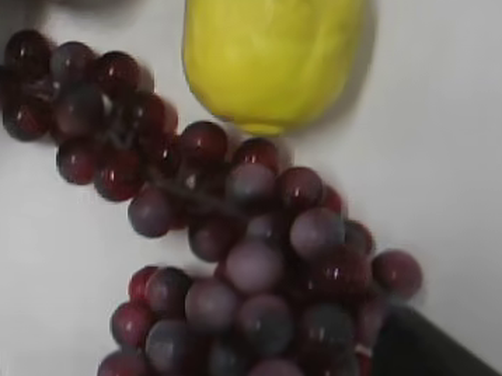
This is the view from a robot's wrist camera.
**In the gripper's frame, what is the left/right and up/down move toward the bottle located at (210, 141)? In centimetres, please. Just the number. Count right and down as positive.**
Can't see any bottle.

